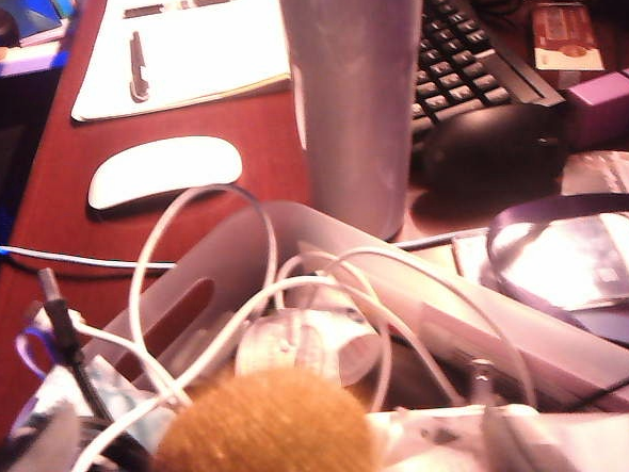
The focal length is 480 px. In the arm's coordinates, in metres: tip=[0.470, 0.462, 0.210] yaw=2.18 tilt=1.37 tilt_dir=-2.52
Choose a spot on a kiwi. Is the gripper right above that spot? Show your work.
Kiwi: at (263, 422)
Spot straight below the gripper: below the image
Offset right in the image: about -0.011 m
Offset up in the image: about 0.012 m
Image right, in the arm's axes = (cos(yaw), sin(yaw)) = (cos(2.18), sin(2.18)) = (-0.572, 0.820)
Image up, in the arm's axes = (-sin(yaw), cos(yaw)) = (-0.820, -0.572)
Move = offset right * image right + offset up * image up = -0.011 * (-0.572, 0.820) + 0.012 * (-0.820, -0.572) = (-0.004, -0.016) m
Target = tip + move = (0.470, 0.462) + (-0.004, -0.016) = (0.466, 0.446) m
Length of the move = sqrt((-0.004)^2 + (-0.016)^2) = 0.016 m
Lined up (within 0.02 m)? 0.016 < 0.02, so yes
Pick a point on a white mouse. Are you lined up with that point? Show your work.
White mouse: at (164, 169)
Spot straight below the gripper: below the image
Offset right in the image: about -0.129 m
Offset up in the image: about 0.251 m
Image right, in the arm's axes = (cos(yaw), sin(yaw)) = (cos(2.18), sin(2.18)) = (-0.572, 0.820)
Image up, in the arm's axes = (-sin(yaw), cos(yaw)) = (-0.820, -0.572)
Move = offset right * image right + offset up * image up = -0.129 * (-0.572, 0.820) + 0.251 * (-0.820, -0.572) = (-0.132, -0.249) m
Target = tip + move = (0.470, 0.462) + (-0.132, -0.249) = (0.338, 0.213) m
Length of the move = sqrt((-0.132)^2 + (-0.249)^2) = 0.282 m
Lined up (within 0.02 m)? 0.282 >= 0.02, so no
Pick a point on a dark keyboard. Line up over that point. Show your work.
Dark keyboard: at (468, 62)
Spot straight below the gripper: below the image
Offset right in the image: about 0.111 m
Offset up in the image: about 0.325 m
Image right, in the arm's axes = (cos(yaw), sin(yaw)) = (cos(2.18), sin(2.18)) = (-0.572, 0.820)
Image up, in the arm's axes = (-sin(yaw), cos(yaw)) = (-0.820, -0.572)
Move = offset right * image right + offset up * image up = 0.111 * (-0.572, 0.820) + 0.325 * (-0.820, -0.572) = (-0.330, -0.095) m
Target = tip + move = (0.470, 0.462) + (-0.330, -0.095) = (0.140, 0.367) m
Length of the move = sqrt((-0.330)^2 + (-0.095)^2) = 0.343 m
Lined up before the move (within 0.02 m)? 0.343 >= 0.02, so no
